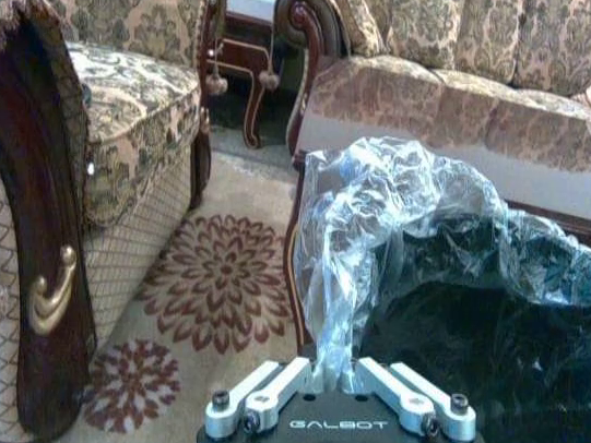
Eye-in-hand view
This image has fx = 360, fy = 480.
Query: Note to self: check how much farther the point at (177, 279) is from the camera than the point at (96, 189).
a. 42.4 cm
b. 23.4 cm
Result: a.
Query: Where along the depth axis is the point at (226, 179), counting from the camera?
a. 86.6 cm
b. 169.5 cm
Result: b.
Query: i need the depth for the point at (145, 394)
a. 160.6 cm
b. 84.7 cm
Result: b.
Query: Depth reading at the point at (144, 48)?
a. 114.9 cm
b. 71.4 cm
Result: a.
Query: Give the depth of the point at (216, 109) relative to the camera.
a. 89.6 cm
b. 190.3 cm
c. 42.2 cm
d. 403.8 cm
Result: b.
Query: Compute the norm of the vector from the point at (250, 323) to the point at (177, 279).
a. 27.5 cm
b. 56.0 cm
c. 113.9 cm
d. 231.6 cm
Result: a.
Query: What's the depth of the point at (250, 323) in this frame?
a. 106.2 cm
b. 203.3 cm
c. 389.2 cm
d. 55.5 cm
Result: a.
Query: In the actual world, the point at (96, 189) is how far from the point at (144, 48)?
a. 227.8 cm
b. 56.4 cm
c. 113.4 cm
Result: b.
